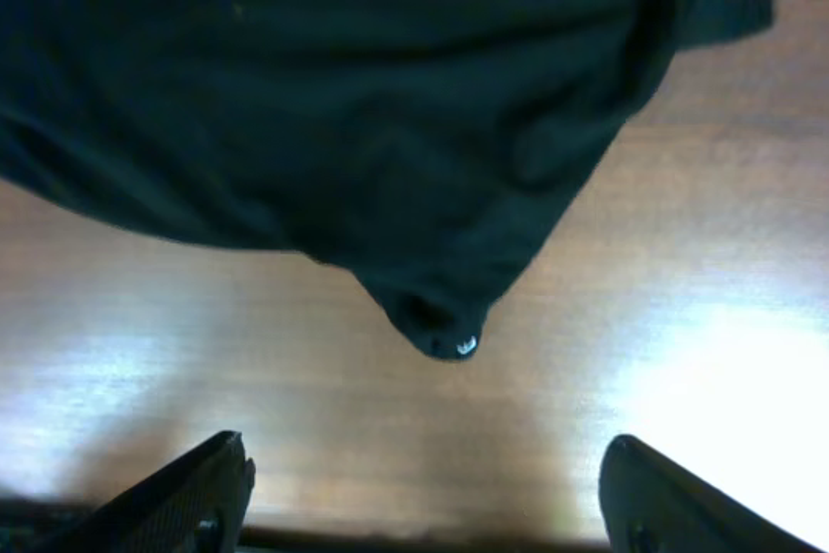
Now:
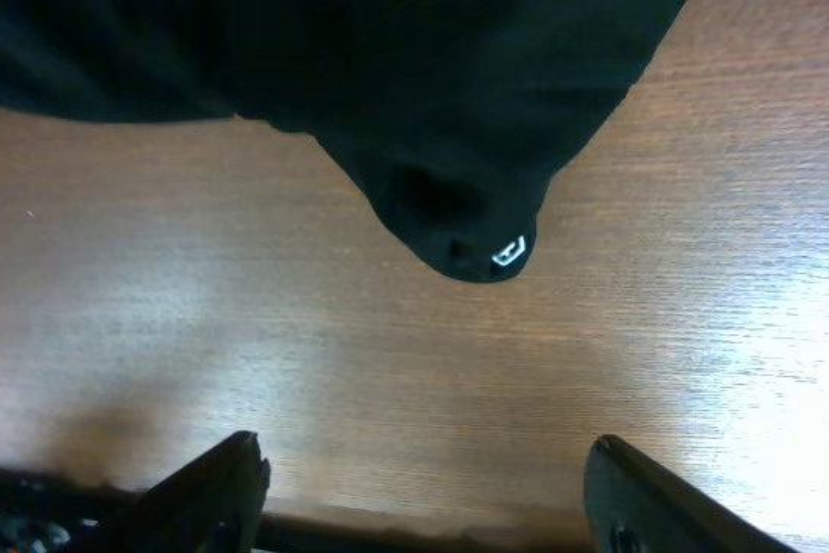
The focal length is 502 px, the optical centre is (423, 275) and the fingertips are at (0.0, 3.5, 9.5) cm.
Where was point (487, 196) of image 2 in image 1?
[456, 315]
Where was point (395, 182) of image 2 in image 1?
[402, 303]
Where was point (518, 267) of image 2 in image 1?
[471, 354]
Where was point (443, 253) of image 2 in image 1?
[428, 346]
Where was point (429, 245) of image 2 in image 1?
[421, 341]
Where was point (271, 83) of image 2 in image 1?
[320, 242]
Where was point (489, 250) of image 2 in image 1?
[455, 344]
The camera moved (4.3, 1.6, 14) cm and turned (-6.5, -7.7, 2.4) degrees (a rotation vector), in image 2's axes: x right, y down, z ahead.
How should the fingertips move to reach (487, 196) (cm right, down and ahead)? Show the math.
Match in image 1: (456, 315)
Lens distortion: small
With the camera's turn undone = (456, 315) rotated by (6.5, 7.7, -2.4) degrees = (525, 255)
Disparity in y = 255 - 196 = 59 px
Pixels from centre = 255 - 275 = -20 px
Depth = (focal length * move down - pixels from centre * move ahead) / disparity = (502 * 1.6 - (-20) * 14) / 59 = (803.2 - (-280)) / 59 = 1083.2 / 59 = 18.4 cm
Right of the camera = (x - centre x) * depth / focal length = (487 - 423) * 18.4 / 502 = 2.3 cm
Down from the camera = (y - centre y) * depth / focal length = (196 - 275) * 18.4 / 502 = -2.9 cm
From the fingertips = (right, down, depth) - fingertips = (2.3, -2.9, 18.4) - (0.0, 3.5, 9.5) = (2.3, -6.4, 8.9) cm
Between the fingers? no
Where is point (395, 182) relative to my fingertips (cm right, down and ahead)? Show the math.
Match in image 1: (402, 303)
Lens distortion: small
With the camera's turn undone = (402, 303) rotated by (6.5, 7.7, -2.4) degrees = (470, 245)
Disparity in x = 470 - 395 = 75 px
Pixels from centre = 470 - 423 = 47 px
Depth = (focal length * move right - pixels from centre * move ahead) / disparity = (502 * 4.3 - 47 * 14) / 75 = (2158.6 - 658) / 75 = 1500.6 / 75 = 20.0 cm
Right of the camera = (x - centre x) * depth / focal length = (395 - 423) * 20.0 / 502 = -1.1 cm
Down from the camera = (y - centre y) * depth / focal length = (182 - 275) * 20.0 / 502 = -3.7 cm
From the fingertips = (right, down, depth) - fingertips = (-1.1, -3.7, 20.0) - (0.0, 3.5, 9.5) = (-1.1, -7.2, 10.5) cm
Between the fingers? no
